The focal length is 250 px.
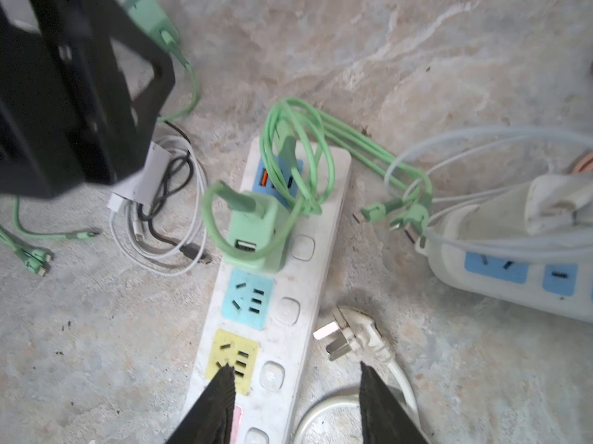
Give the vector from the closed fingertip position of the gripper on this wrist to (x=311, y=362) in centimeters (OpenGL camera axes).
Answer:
(1.3, -4.7, -9.8)

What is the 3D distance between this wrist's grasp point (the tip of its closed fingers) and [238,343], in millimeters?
94

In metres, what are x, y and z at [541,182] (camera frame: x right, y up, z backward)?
(0.099, 0.015, -0.103)

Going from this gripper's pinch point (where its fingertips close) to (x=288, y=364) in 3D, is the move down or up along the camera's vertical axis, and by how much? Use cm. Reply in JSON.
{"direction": "down", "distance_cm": 3.4}

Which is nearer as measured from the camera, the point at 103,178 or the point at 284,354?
the point at 103,178

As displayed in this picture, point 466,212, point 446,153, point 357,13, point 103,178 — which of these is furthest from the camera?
point 357,13

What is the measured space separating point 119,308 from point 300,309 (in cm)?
18.0

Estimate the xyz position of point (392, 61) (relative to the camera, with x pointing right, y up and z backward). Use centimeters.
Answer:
(8.1, 12.6, -22.0)

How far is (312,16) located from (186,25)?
0.132 meters

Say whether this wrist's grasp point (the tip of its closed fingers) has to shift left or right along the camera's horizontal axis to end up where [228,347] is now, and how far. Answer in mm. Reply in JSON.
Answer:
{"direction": "left", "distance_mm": 47}

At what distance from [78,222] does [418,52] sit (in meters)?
0.352

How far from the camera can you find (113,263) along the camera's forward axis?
239 mm

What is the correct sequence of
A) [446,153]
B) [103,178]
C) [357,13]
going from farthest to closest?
[357,13] > [446,153] > [103,178]

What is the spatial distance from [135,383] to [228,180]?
0.188 meters

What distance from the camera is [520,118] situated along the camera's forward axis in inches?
7.57

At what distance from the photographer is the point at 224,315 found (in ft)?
0.583

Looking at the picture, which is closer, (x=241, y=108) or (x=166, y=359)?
(x=166, y=359)

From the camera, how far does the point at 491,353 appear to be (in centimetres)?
16.7

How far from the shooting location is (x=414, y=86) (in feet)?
0.697

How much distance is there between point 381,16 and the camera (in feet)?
0.753

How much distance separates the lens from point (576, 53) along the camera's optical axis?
19.3 centimetres

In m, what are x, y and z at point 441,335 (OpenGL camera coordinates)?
(0.104, -0.077, -0.175)

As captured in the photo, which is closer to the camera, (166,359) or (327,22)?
(166,359)

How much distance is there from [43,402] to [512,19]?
516 millimetres

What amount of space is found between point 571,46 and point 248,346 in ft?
1.025

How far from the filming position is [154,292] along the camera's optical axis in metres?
0.224

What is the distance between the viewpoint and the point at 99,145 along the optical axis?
95mm
